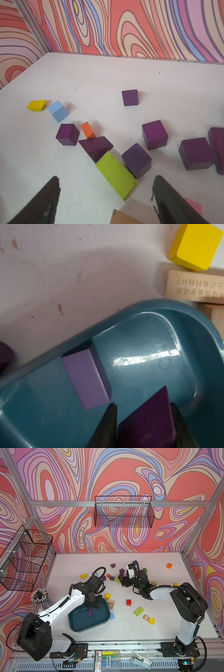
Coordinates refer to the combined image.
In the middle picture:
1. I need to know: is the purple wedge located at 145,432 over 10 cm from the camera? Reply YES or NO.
NO
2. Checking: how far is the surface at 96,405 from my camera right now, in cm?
The surface at 96,405 sits about 18.2 cm away.
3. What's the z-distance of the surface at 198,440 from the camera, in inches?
Looks like 6.8 in.
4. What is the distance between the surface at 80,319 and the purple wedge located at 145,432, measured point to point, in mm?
My estimate is 119 mm.
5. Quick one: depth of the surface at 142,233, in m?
Somewhere near 0.138 m.
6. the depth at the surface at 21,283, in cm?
About 16.3 cm.
